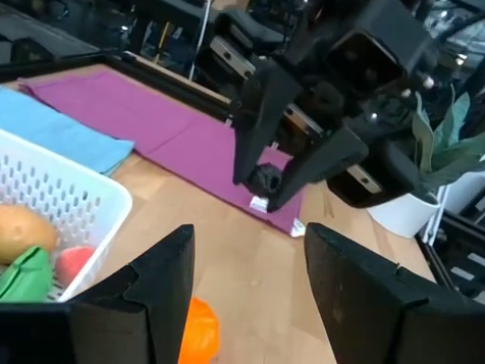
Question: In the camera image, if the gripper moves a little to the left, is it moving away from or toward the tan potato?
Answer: Toward.

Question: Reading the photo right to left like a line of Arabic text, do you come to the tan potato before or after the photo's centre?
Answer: After.

